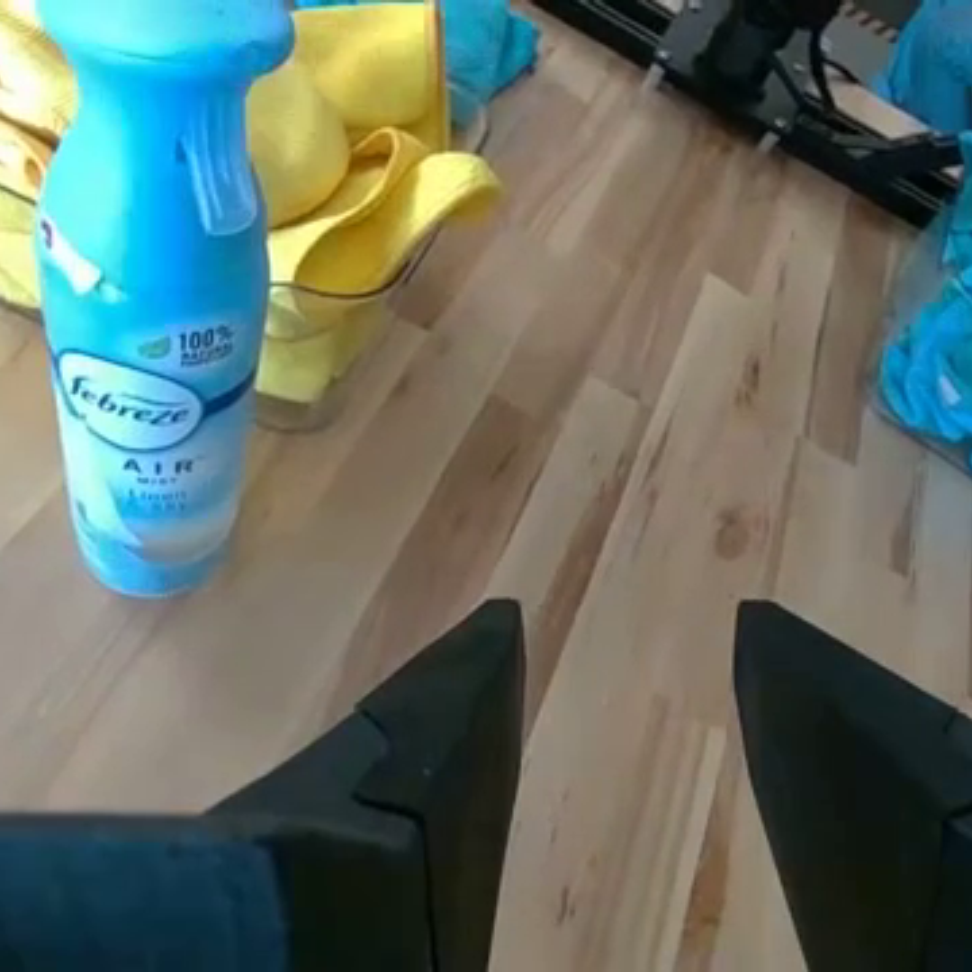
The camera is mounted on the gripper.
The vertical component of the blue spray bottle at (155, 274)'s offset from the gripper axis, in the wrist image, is 0.034 m up.
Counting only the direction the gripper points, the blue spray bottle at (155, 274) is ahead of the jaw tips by 0.117 m.
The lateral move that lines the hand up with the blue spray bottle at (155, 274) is 0.107 m left.
